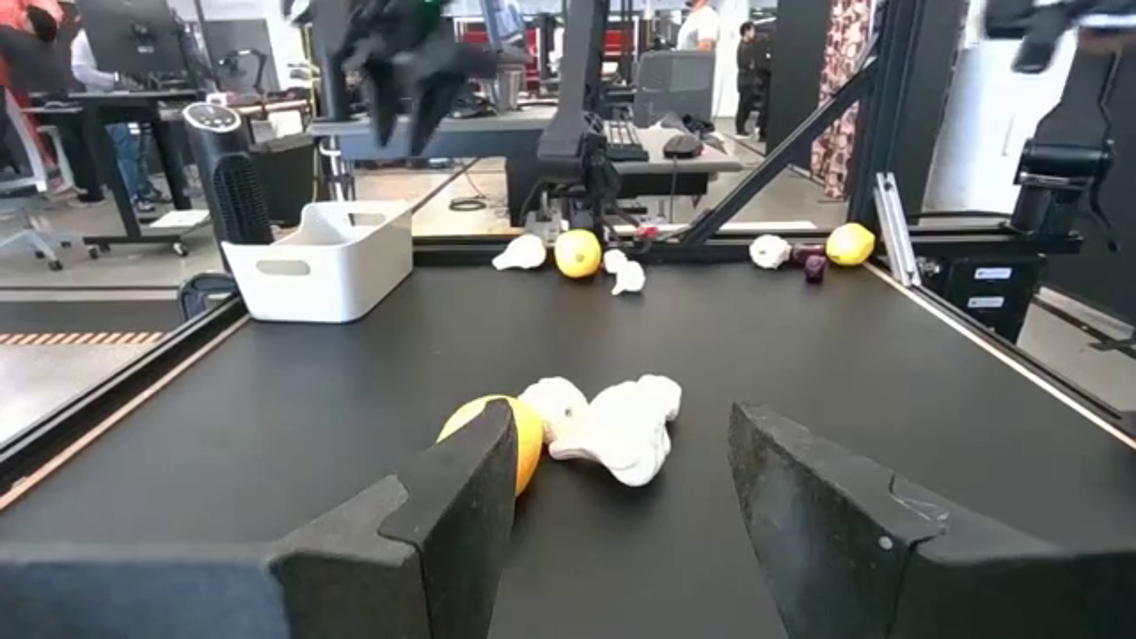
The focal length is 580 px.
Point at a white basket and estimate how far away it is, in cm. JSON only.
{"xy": [313, 277], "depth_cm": 58.2}
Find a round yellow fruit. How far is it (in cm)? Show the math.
Location: (577, 251)
Endpoints: (574, 231), (583, 275)
Size in pixels = √((583 - 574)² + (275 - 231)²) = 45 px
Physical size ≈ 5.3 cm
Depth = focal length × physical size / size in pixels = 580 × 5.3 / 45 = 68.3 cm
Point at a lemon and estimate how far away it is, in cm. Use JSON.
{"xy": [849, 247], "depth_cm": 69.7}
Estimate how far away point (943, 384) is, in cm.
45.0
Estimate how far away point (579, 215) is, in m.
0.736
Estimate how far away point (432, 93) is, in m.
0.495
